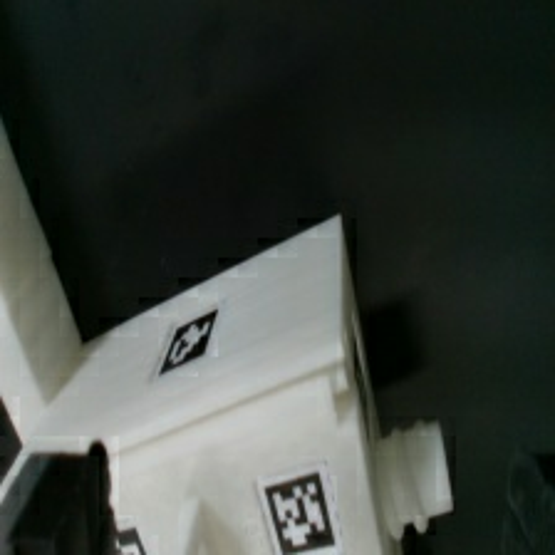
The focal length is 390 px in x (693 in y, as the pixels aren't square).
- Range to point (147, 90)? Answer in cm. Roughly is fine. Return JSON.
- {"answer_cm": 16}
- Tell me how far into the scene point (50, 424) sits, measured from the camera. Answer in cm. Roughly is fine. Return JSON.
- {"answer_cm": 16}
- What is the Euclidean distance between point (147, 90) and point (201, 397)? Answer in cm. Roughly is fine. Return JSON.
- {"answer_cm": 8}
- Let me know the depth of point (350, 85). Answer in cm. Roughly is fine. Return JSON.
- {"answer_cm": 15}
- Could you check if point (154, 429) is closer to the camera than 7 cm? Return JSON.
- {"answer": false}
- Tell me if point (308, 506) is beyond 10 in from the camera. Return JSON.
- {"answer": false}
